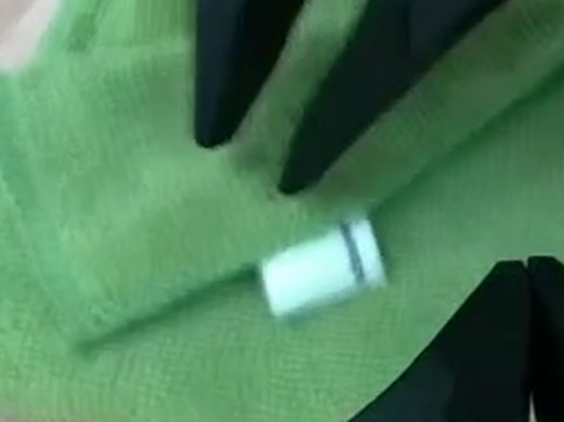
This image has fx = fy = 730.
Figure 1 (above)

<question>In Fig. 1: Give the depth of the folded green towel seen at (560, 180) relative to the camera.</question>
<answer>0.142 meters</answer>
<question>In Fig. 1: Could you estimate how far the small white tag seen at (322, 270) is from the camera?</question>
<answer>0.143 meters</answer>
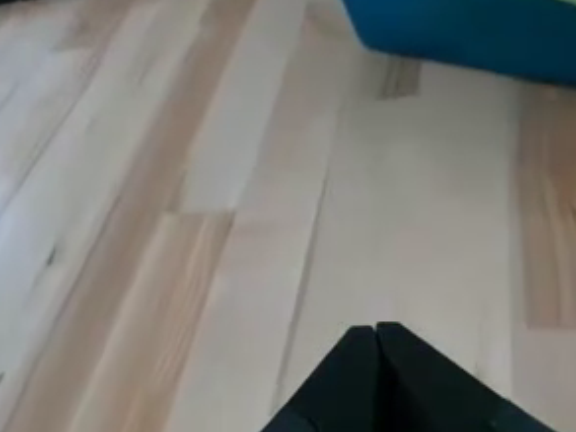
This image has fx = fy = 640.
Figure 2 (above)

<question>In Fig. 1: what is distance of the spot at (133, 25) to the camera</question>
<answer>0.161 meters</answer>
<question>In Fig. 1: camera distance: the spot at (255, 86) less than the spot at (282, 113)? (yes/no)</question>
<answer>yes</answer>
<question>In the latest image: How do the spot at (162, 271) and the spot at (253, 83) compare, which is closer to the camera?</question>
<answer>the spot at (162, 271)</answer>
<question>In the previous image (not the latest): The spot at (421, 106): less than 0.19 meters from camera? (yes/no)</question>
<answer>yes</answer>
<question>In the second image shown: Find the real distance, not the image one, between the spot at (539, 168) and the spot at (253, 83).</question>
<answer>0.193 meters</answer>
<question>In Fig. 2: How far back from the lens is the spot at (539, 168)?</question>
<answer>0.296 meters</answer>
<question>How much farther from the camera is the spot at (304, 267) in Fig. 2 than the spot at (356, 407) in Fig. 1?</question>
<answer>0.161 meters</answer>
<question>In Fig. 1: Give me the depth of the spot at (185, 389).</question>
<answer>0.145 meters</answer>
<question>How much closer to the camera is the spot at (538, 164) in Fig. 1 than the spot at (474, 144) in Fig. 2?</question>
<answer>0.175 meters</answer>
